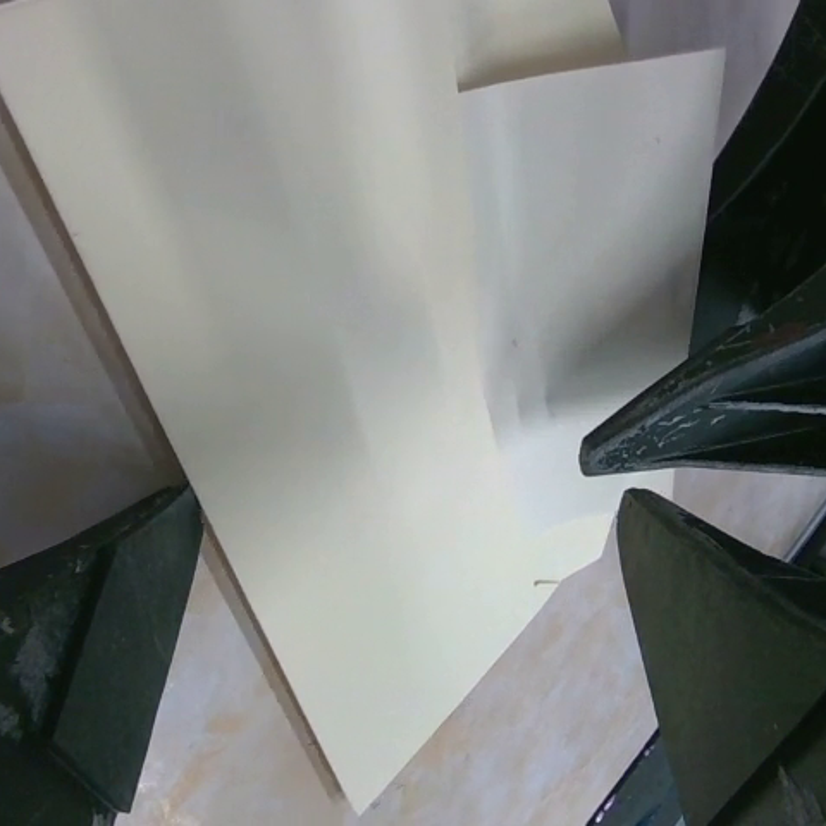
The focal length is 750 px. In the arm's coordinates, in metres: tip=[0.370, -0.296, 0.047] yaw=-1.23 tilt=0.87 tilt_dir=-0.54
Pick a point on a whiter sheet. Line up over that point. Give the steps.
Whiter sheet: at (592, 138)
Going straight down, the gripper lands at: (306, 460)
Offset right in the picture ~ 0.069 m
Offset up in the picture ~ 0.070 m
Picture right, in the arm's axes = (cos(yaw), sin(yaw)) = (cos(-1.23), sin(-1.23)) = (0.334, -0.942)
Picture up, in the arm's axes = (-sin(yaw), cos(yaw)) = (0.942, 0.334)
Move = offset right * picture right + offset up * picture up = 0.069 * (0.334, -0.942) + 0.070 * (0.942, 0.334) = (0.089, -0.042) m
New position = tip + move = (0.370, -0.296) + (0.089, -0.042) = (0.459, -0.338) m
Length of the move = sqrt(0.089**2 + (-0.042)**2) = 0.098 m
Lined up already (within 0.02 m)? 0.098 >= 0.02, so no
